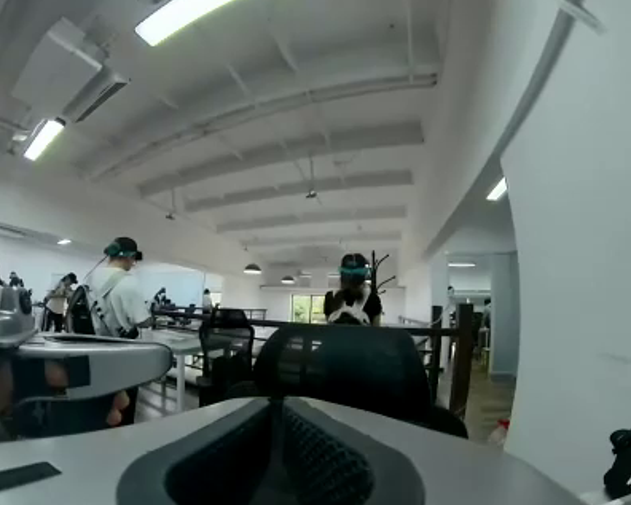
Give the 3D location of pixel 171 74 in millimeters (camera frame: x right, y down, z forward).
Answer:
(-1401, -1909, 1962)

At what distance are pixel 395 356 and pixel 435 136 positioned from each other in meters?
2.93

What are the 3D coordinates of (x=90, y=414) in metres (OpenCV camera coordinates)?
(-0.163, 0.118, 0.107)

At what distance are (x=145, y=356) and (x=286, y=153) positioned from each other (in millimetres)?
3816

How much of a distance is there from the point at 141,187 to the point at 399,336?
18.639 feet

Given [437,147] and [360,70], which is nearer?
[360,70]

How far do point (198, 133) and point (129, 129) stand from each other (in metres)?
1.13

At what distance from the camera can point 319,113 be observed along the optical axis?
9.303 ft

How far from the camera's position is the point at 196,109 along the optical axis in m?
2.43

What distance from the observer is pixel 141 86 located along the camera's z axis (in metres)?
2.00

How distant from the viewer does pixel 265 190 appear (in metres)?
4.87

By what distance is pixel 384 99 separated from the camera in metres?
2.62

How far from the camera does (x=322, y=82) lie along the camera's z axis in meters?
2.11

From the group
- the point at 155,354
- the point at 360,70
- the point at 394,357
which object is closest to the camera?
the point at 155,354

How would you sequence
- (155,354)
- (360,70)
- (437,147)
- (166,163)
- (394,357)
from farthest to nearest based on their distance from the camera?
(166,163)
(437,147)
(360,70)
(394,357)
(155,354)

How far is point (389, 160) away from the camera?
3.88 metres

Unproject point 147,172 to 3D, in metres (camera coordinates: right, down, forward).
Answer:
(-3.148, -1.621, 3.897)

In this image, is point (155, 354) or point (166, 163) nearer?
point (155, 354)

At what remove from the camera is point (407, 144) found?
124.14 inches

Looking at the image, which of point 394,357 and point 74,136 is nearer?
point 394,357

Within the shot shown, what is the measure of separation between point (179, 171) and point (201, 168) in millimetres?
541

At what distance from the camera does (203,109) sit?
241.9 centimetres

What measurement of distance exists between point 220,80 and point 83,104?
53.79 inches
